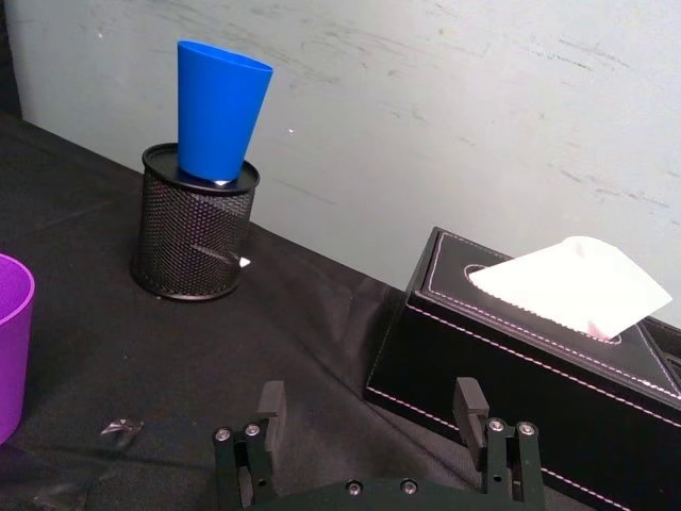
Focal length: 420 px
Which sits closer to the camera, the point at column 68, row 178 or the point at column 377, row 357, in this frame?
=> Should be the point at column 377, row 357.
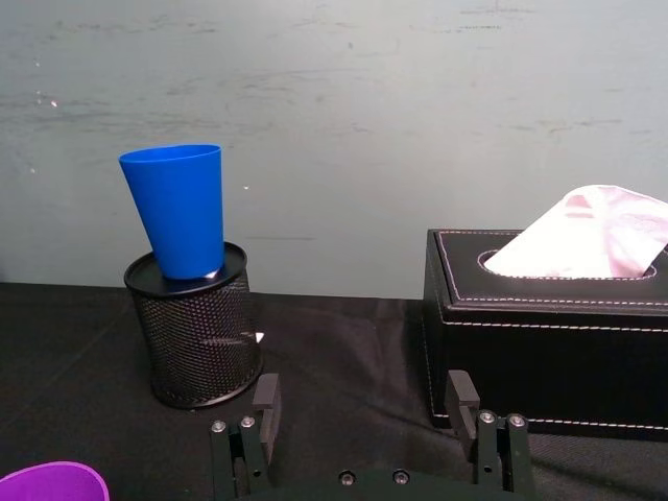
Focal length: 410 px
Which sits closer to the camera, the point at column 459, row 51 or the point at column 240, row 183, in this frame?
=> Should be the point at column 459, row 51.
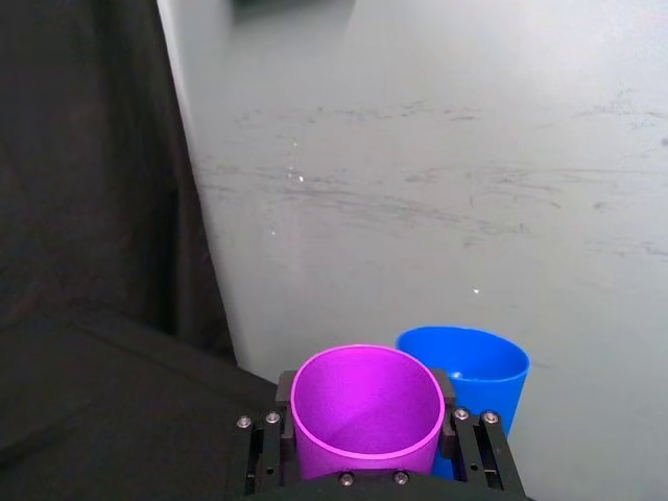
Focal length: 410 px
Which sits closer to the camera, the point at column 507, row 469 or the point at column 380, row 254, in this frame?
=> Should be the point at column 507, row 469.
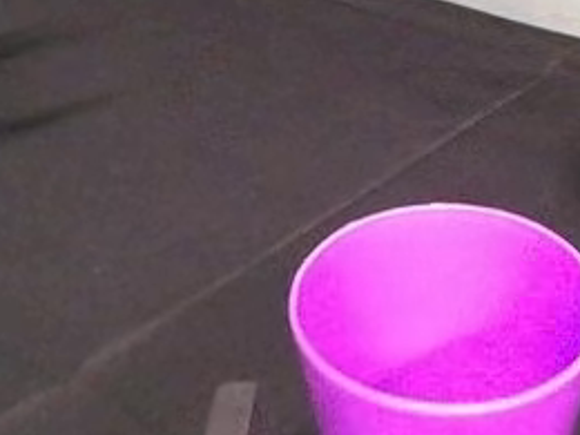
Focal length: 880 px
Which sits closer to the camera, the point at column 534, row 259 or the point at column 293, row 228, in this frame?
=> Should be the point at column 534, row 259.
